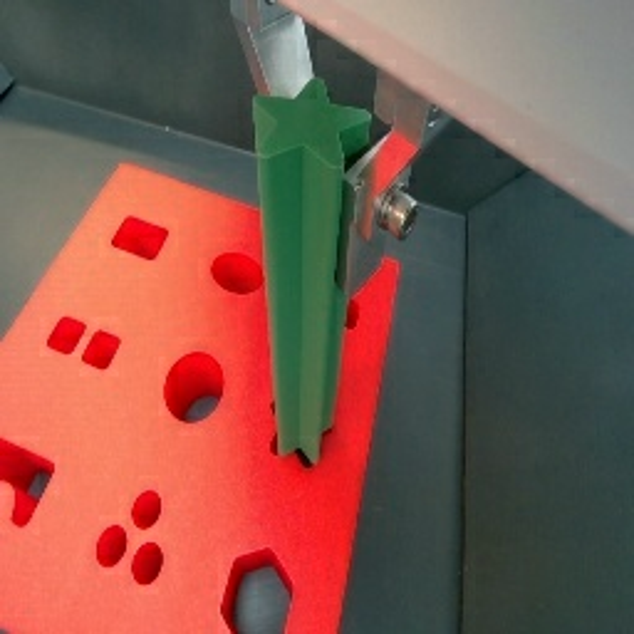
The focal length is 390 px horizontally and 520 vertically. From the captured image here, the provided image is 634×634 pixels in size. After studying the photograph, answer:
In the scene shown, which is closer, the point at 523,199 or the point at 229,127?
the point at 523,199

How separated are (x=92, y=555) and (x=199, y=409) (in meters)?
0.096

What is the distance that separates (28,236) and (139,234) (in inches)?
4.84

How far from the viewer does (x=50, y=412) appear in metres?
0.220

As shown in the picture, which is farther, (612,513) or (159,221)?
(159,221)

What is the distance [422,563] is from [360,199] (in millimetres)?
208

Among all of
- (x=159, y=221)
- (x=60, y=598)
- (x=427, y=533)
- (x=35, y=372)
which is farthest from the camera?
(x=159, y=221)

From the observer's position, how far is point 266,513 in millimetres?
206

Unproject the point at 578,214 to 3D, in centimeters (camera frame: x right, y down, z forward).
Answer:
(20.3, -5.8, 29.0)

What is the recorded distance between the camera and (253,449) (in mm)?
220

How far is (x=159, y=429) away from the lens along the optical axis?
22.1 cm

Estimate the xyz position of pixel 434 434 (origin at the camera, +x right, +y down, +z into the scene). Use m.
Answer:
(0.092, 0.065, 0.285)

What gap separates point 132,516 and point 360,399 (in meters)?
0.136

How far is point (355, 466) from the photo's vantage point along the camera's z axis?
0.725ft

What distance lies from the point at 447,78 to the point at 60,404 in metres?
0.239

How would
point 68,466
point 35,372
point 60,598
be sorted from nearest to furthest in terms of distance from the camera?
1. point 60,598
2. point 68,466
3. point 35,372

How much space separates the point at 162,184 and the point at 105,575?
0.677ft

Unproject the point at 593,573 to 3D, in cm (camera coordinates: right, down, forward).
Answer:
(14.5, 9.9, 19.7)

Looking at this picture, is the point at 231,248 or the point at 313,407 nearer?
the point at 313,407

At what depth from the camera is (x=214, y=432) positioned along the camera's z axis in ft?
0.731

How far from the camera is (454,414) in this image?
293 mm

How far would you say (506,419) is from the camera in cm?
26.3

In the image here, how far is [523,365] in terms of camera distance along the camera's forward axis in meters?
0.271
